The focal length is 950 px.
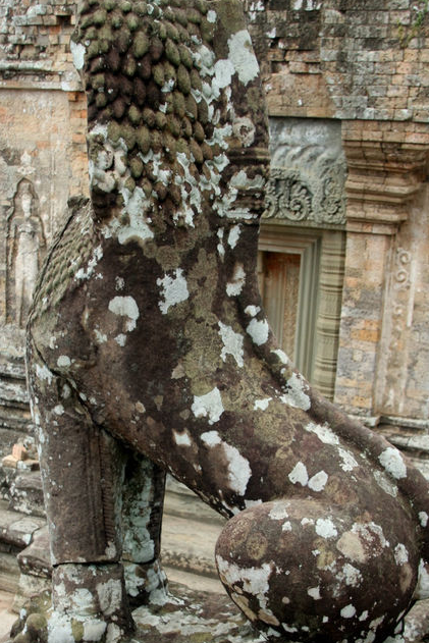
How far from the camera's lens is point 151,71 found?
271 cm

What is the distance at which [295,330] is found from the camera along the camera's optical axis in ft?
21.8

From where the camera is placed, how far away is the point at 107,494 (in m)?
3.08

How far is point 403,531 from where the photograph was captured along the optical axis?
108 inches

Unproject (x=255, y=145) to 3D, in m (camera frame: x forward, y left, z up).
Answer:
(2.86, -0.12, 0.52)

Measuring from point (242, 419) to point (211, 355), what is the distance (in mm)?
216

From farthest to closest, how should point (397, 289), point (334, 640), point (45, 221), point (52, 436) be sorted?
point (45, 221) → point (397, 289) → point (52, 436) → point (334, 640)

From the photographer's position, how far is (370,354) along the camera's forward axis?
19.9 ft

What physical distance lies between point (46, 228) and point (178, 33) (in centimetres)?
466

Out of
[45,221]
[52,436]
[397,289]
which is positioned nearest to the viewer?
[52,436]

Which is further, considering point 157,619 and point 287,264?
point 287,264

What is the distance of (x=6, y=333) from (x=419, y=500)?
5.17 metres

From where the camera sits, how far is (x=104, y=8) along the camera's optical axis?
2.71m

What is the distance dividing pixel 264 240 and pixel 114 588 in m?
3.84

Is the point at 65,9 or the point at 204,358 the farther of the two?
the point at 65,9

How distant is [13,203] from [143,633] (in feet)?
15.8

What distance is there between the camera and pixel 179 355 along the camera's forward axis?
9.37 ft

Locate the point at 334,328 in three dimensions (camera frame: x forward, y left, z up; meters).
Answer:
(6.37, -0.81, -0.05)

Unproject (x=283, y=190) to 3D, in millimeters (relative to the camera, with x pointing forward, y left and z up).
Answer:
(6326, -457, 866)

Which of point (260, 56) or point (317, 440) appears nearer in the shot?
point (317, 440)

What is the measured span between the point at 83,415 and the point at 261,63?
12.0 ft

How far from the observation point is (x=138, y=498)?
11.0ft

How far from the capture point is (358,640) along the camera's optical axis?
8.60ft
